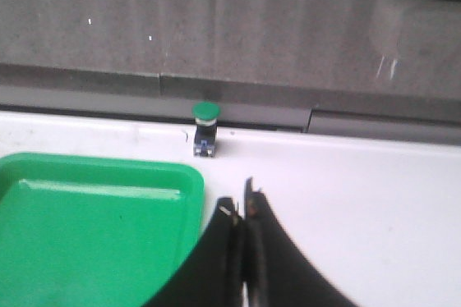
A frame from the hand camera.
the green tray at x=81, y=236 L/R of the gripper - Left.
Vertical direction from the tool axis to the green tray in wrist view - Down.
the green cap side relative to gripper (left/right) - Left.
